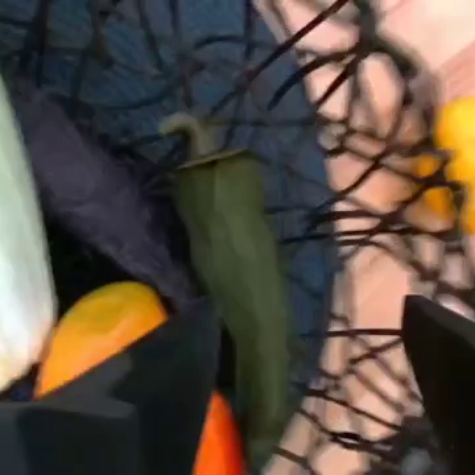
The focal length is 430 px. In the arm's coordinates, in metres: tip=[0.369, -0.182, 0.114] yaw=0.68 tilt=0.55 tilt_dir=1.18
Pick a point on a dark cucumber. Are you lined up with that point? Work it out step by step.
Dark cucumber: at (234, 265)
Where the gripper would land: (215, 278)
Error right in the image ≈ 0.007 m
Error up in the image ≈ 0.005 m
Image right, in the arm's axes = (cos(yaw), sin(yaw)) = (cos(0.68), sin(0.68)) = (0.778, 0.629)
Image up, in the arm's axes = (-sin(yaw), cos(yaw)) = (-0.629, 0.778)
Move = error right * image right + error up * image up = 0.007 * (0.778, 0.629) + 0.005 * (-0.629, 0.778) = (0.002, 0.008) m
New position = tip + move = (0.369, -0.182) + (0.002, 0.008) = (0.371, -0.174) m
Length of the move = sqrt(0.002^2 + 0.008^2) = 0.008 m
Lined up (within 0.02 m)? 0.008 < 0.02, so yes
